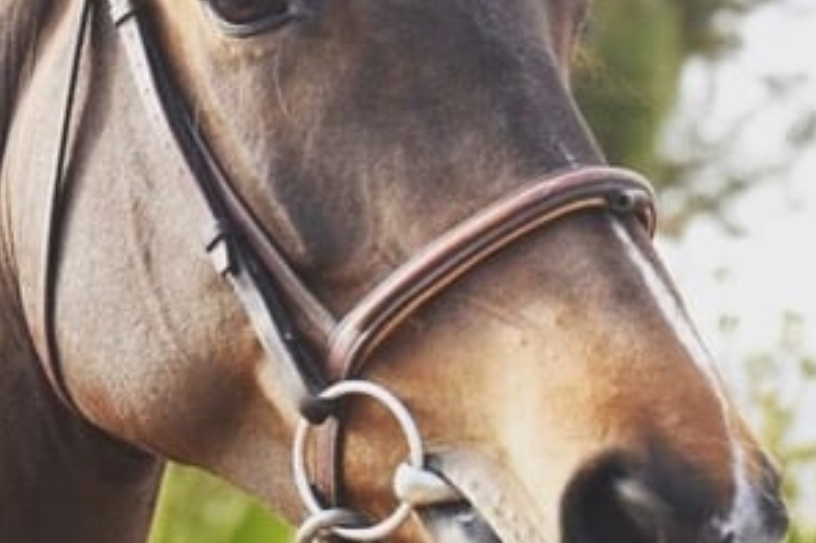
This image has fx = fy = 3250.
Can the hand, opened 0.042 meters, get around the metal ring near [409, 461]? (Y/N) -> N.
